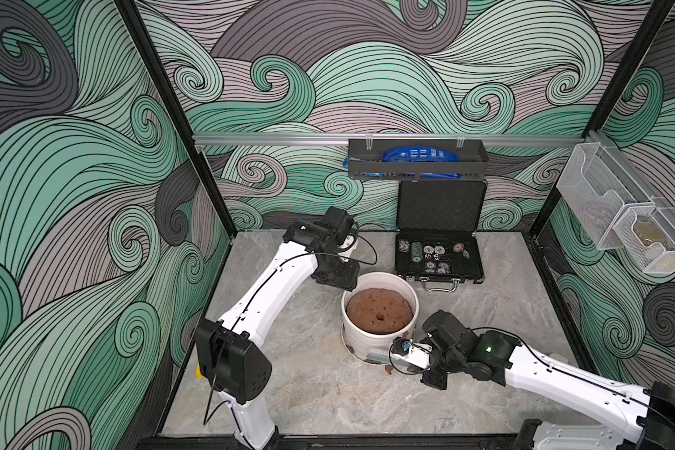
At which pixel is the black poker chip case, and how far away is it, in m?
(438, 221), 1.165 m
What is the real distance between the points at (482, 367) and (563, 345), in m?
0.556
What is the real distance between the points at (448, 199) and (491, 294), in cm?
35.5
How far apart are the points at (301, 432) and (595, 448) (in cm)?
61.5
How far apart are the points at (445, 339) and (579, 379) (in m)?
0.216
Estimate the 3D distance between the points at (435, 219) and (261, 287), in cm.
80.2
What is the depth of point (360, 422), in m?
0.803
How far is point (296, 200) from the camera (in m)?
1.183
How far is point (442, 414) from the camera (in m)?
0.815
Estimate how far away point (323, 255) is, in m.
0.581
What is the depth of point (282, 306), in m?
0.527
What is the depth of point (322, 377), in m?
0.876
